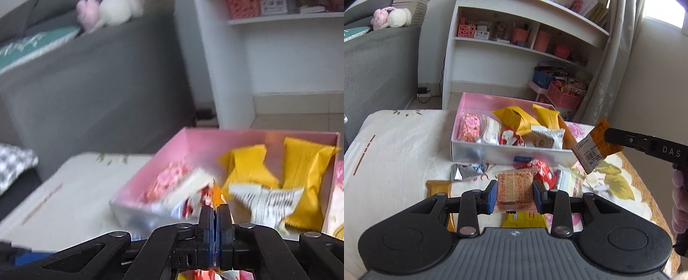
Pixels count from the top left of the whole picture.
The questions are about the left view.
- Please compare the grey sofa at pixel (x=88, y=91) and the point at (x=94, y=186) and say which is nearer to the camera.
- It's the point at (x=94, y=186).
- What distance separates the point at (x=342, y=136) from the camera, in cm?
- I'd say 96.3 centimetres.
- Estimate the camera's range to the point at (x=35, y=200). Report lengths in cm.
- Estimated at 49.7 centimetres.
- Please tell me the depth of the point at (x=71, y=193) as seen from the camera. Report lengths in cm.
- That's 48.6 centimetres.
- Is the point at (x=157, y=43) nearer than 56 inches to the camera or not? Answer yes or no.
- yes
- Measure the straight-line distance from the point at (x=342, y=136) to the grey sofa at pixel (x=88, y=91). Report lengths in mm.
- Estimated: 866 millimetres.
